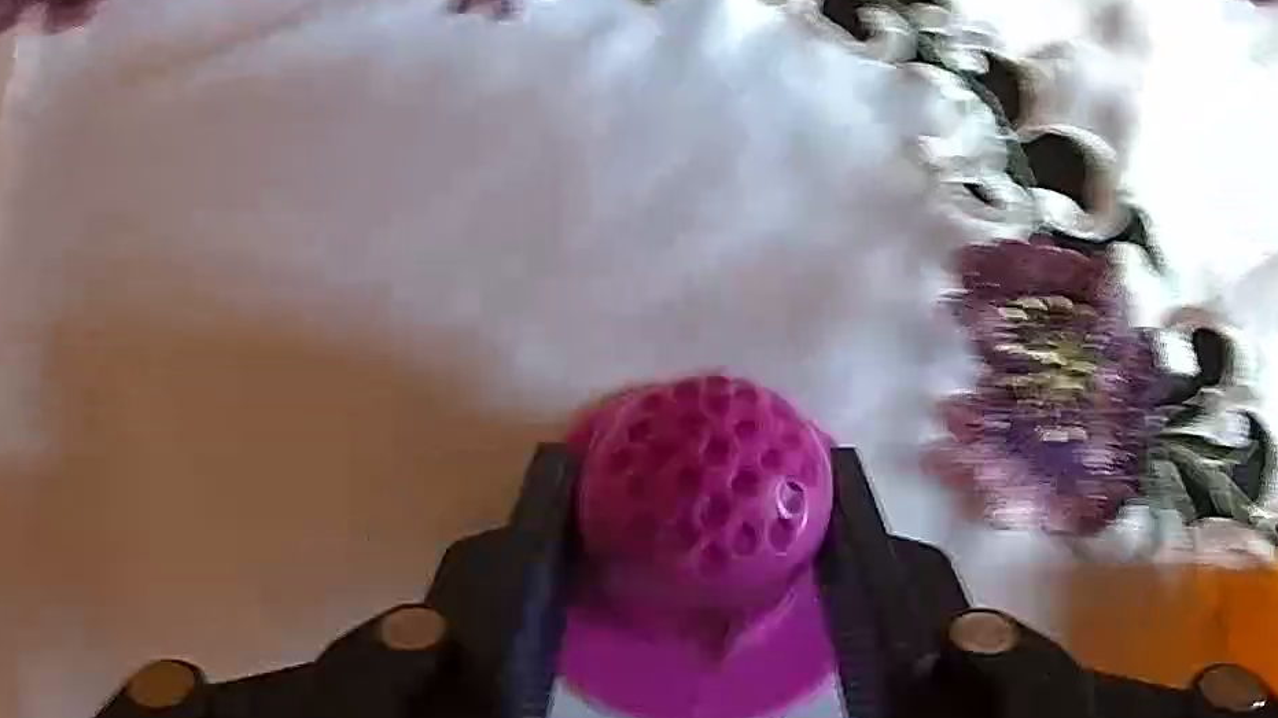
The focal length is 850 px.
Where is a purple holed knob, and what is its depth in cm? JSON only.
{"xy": [702, 481], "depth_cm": 9.6}
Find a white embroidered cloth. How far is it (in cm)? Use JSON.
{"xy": [176, 283], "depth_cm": 13.8}
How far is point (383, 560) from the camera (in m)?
0.117
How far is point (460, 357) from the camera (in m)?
0.138
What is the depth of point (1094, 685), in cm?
7.0
